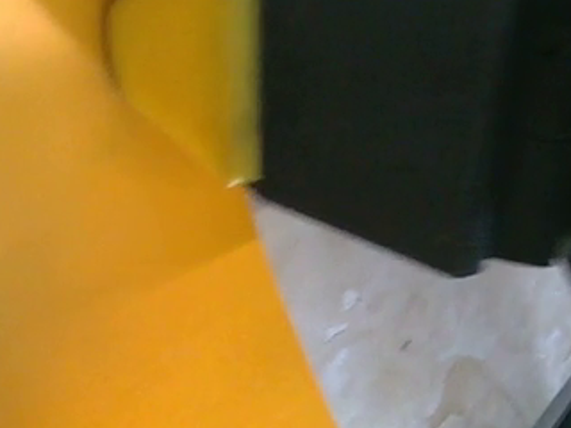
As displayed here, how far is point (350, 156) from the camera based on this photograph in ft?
0.330

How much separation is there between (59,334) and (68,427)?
0.063 ft

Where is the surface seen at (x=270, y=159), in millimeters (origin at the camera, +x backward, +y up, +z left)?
(-103, 8, 2)

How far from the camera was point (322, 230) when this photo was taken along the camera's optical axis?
18.6 cm

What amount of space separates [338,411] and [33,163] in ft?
0.421

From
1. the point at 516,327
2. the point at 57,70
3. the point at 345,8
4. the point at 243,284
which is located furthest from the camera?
the point at 516,327

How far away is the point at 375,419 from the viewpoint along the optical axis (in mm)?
228

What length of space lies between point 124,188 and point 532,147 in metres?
0.071

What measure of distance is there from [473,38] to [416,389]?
7.06 inches

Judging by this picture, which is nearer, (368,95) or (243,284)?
(368,95)

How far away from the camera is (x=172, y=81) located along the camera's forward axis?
0.110m

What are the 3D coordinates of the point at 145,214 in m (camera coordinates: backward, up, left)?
(-0.136, 0.000, 0.027)

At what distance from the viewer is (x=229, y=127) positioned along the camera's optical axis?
0.102 m

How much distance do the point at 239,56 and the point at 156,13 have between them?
0.020 meters

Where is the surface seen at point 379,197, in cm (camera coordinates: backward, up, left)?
(-10.2, 0.2, -1.3)

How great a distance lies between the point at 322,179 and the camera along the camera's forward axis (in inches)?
4.05

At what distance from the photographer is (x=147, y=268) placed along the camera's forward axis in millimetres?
138

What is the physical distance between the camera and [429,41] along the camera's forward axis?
92 mm

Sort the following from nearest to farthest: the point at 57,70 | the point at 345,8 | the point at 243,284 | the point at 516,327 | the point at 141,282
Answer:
1. the point at 345,8
2. the point at 57,70
3. the point at 141,282
4. the point at 243,284
5. the point at 516,327

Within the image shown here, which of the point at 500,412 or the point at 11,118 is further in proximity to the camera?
the point at 500,412

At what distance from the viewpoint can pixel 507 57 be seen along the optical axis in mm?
94

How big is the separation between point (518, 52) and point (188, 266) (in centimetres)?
7.9
